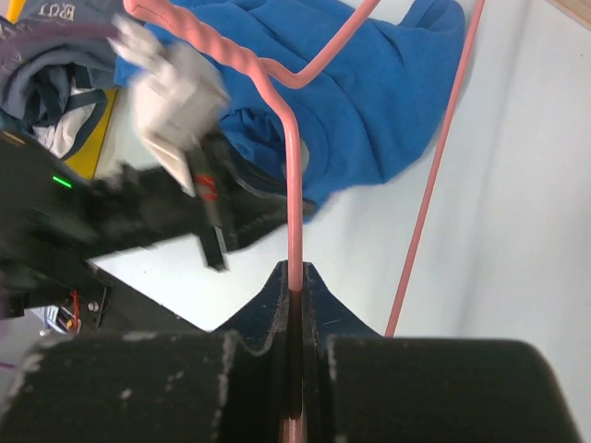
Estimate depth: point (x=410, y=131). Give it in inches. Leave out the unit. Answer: 11
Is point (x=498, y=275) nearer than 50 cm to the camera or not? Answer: yes
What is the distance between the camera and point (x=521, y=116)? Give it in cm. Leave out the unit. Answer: 27
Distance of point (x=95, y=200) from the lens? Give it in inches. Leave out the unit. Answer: 9
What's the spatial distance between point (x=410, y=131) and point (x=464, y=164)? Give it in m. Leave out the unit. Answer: 0.06
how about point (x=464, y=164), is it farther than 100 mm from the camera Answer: yes
